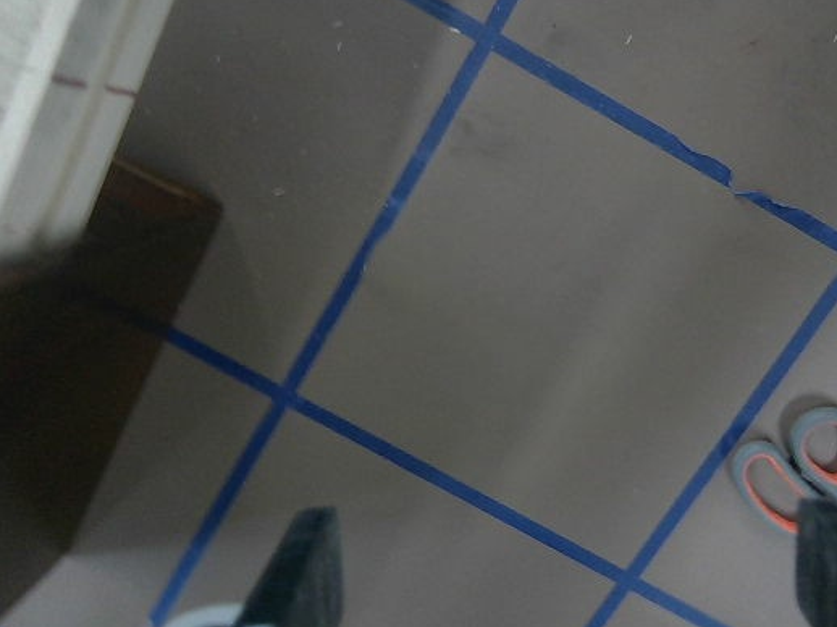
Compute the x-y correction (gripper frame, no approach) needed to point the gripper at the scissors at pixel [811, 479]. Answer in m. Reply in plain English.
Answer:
It's 0.165 m right and 0.105 m down.
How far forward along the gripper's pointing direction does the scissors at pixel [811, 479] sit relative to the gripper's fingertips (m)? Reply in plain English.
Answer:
Looks like 0.274 m.
